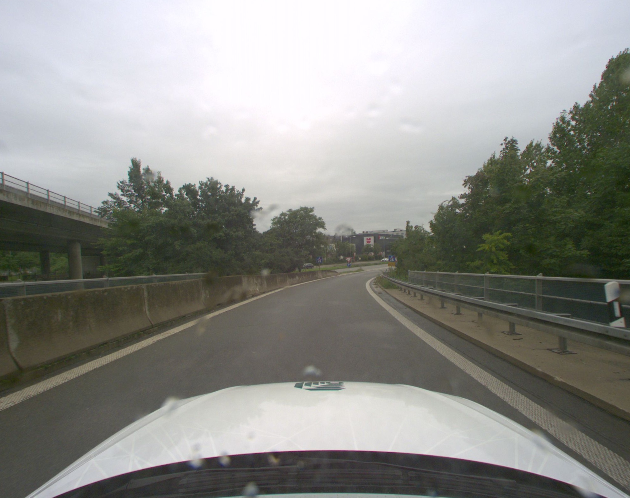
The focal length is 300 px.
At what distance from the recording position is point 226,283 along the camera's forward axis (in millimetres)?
12187

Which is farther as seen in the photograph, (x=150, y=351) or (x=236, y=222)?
(x=236, y=222)

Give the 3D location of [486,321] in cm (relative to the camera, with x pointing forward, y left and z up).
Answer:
(728, -417, -176)

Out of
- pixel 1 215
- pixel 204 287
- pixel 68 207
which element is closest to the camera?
pixel 204 287

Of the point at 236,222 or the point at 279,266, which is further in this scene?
the point at 279,266

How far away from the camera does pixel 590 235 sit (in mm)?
16180

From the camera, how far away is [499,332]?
20.2ft

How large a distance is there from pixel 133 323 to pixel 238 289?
23.4 feet

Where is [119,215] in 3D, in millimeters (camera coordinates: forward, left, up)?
(18661, 12013, 1984)

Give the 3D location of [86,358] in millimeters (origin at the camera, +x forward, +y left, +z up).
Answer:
(4842, 3760, -1788)

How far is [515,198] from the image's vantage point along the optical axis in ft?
42.8

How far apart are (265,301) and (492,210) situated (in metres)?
13.3

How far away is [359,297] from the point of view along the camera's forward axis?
569 inches

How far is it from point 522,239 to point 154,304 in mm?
15045

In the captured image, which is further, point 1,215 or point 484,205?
point 1,215

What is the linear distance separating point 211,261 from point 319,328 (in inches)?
420

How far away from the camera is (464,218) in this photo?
15980mm

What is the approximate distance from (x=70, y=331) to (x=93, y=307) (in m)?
0.60

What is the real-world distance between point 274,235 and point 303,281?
10008 mm

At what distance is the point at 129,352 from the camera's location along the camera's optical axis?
5290 mm

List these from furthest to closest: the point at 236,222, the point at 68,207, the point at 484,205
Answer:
the point at 68,207 > the point at 236,222 > the point at 484,205

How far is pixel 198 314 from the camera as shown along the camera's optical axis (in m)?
9.13

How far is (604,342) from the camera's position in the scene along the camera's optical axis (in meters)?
3.69
